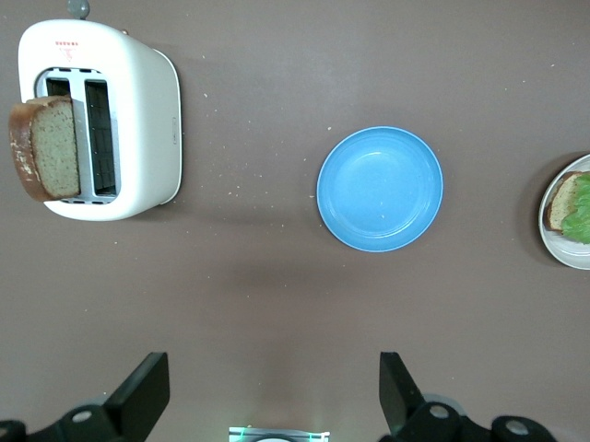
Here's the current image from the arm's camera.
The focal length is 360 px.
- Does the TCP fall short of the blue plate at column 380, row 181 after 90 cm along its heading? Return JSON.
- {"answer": false}
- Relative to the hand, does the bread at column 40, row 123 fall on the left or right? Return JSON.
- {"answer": "left"}
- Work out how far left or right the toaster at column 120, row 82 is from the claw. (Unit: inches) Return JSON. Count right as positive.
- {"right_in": -7.3}
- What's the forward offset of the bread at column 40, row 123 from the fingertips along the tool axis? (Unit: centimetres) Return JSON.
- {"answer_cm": 19.5}
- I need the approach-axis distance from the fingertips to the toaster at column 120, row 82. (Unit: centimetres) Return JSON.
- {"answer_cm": 24.3}
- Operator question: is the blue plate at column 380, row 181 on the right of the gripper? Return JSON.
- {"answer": true}
